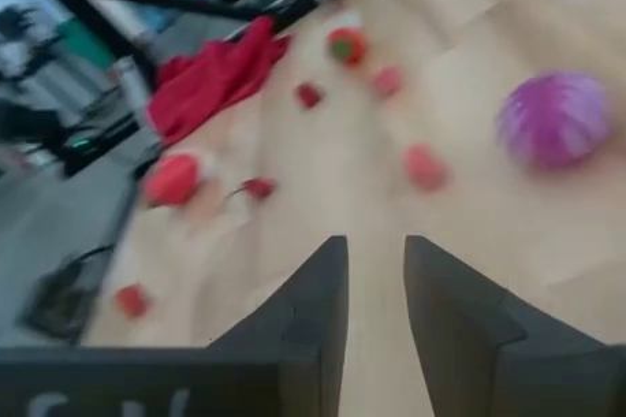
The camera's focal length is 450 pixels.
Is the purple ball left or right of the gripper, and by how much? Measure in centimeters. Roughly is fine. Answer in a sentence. Compared with the fingertips, the purple ball sits off to the side by 10 centimetres right.
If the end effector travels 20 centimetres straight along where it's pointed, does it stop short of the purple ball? no
